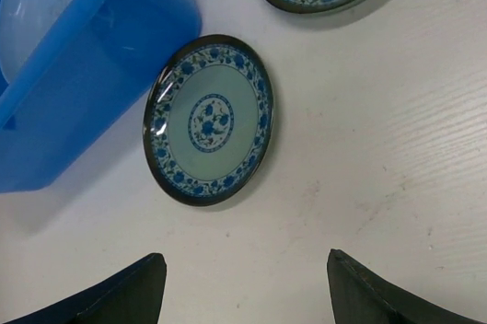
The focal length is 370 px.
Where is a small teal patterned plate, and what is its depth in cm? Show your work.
Pixel: (208, 114)
Edges: (208, 36), (208, 204)
Size in pixels = 204 − 36 = 168 px
Physical size ≈ 14.9 cm
Depth = focal length × physical size / size in pixels = 370 × 14.9 / 168 = 32.8 cm
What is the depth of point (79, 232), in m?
0.448
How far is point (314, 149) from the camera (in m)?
0.281
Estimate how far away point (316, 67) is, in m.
0.280
